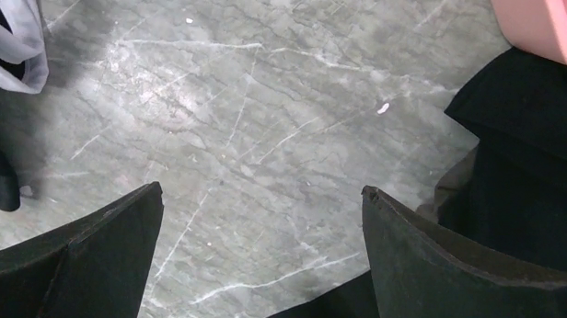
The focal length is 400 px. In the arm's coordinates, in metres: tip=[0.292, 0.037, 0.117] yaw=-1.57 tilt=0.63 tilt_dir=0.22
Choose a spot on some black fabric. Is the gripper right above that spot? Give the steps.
Black fabric: at (544, 206)
Spot straight below the gripper: (293, 131)
Offset right in the picture ≈ 0.126 m
Offset up in the picture ≈ -0.020 m
Picture right, in the arm's axes = (cos(yaw), sin(yaw)) = (cos(-1.57), sin(-1.57)) = (0.001, -1.000)
Picture up, in the arm's axes = (-sin(yaw), cos(yaw)) = (1.000, 0.001)
Move = offset right × picture right + offset up × picture up = 0.126 × (0.001, -1.000) + (-0.020) × (1.000, 0.001) = (-0.020, -0.126) m
Goal = tip + move = (0.292, 0.037) + (-0.020, -0.126) = (0.272, -0.089) m
Length of the move = √((-0.020)² + (-0.126)²) = 0.128 m
Lined up (within 0.02 m)? 0.128 ≥ 0.02, so no
